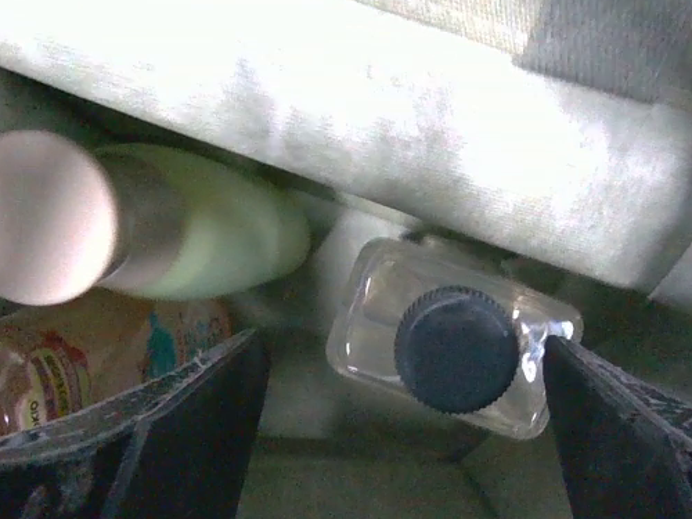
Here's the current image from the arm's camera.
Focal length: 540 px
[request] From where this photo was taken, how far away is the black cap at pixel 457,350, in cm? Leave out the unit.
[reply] 15.0
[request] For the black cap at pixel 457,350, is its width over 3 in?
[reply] No.
